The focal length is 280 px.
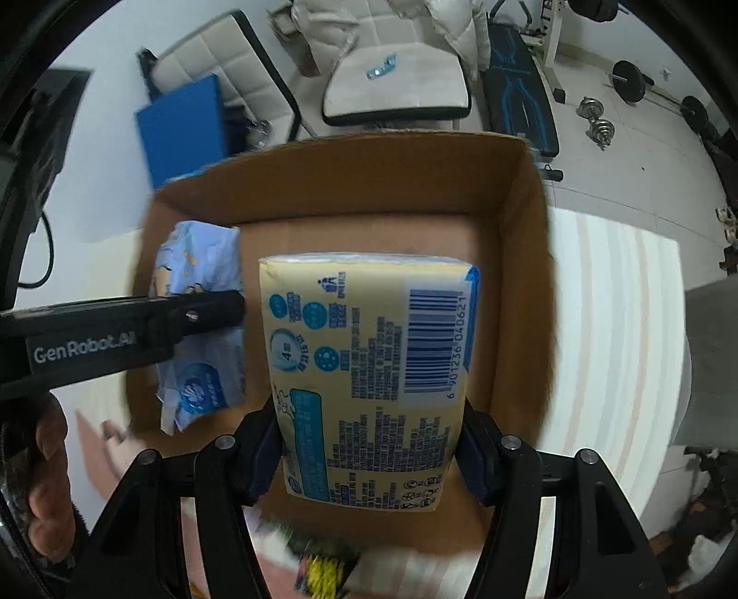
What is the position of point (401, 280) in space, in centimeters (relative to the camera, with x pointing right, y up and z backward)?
(0.9, 0.9, -7.6)

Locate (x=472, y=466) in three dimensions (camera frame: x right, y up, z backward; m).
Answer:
(0.033, -0.048, -0.077)

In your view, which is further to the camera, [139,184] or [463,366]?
[139,184]

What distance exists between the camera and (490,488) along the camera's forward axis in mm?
63

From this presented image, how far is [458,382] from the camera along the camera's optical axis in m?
0.08

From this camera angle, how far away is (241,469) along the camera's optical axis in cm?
7.0

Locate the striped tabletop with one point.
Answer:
(614, 350)

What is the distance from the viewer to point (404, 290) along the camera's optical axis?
7.6cm

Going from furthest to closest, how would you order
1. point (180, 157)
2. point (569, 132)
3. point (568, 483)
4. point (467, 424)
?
1. point (569, 132)
2. point (180, 157)
3. point (467, 424)
4. point (568, 483)

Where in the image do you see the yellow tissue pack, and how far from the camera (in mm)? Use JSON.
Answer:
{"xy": [369, 369], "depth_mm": 82}

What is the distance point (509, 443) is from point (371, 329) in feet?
0.18

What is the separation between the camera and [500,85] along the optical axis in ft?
2.51

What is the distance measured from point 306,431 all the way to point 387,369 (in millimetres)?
38

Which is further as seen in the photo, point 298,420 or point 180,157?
point 180,157

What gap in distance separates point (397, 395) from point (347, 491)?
4.9 centimetres

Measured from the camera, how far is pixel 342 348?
3.16 inches

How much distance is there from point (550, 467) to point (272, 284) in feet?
0.34

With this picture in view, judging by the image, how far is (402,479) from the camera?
0.303ft

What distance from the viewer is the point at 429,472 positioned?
91 millimetres
